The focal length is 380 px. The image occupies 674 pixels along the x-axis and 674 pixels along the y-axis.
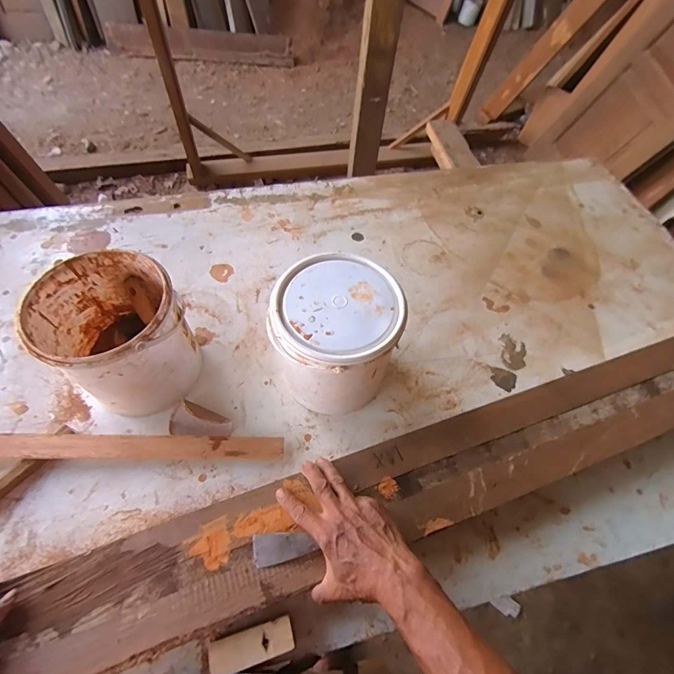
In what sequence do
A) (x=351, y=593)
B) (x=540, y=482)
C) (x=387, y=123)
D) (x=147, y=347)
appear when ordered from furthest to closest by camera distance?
(x=387, y=123) → (x=540, y=482) → (x=147, y=347) → (x=351, y=593)

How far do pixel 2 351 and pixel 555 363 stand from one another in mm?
973

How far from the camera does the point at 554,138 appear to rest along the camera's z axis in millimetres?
2134

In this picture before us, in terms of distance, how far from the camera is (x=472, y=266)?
2.617 ft

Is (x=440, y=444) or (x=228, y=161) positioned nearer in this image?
(x=440, y=444)

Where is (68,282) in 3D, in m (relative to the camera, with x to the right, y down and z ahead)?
(-0.381, -0.078, 0.532)

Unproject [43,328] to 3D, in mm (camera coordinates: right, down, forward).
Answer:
(-399, -12, 510)

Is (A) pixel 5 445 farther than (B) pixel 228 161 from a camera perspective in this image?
No

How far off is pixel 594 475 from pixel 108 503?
28.63 inches

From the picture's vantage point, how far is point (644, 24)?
1.732m

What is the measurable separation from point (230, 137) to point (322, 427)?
239.5 centimetres

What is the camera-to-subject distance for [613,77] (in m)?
1.853

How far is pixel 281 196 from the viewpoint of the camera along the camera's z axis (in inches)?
34.48

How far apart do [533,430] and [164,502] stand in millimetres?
551

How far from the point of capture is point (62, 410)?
59.7cm

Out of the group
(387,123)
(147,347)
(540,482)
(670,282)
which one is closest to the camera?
(147,347)

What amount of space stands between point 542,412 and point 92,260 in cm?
70.7

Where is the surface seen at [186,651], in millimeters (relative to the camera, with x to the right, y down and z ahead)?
(-179, 374, 456)

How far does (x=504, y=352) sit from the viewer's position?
0.704 meters

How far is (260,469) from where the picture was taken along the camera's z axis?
56.9 centimetres

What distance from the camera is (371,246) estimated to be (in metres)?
0.816

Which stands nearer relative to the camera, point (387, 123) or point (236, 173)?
point (236, 173)

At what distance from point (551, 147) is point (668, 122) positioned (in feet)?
1.932
